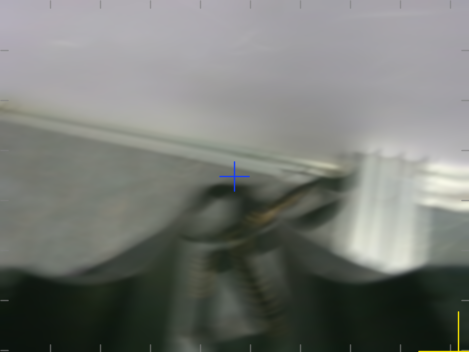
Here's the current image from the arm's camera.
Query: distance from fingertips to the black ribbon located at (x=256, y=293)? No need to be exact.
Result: 248 millimetres.
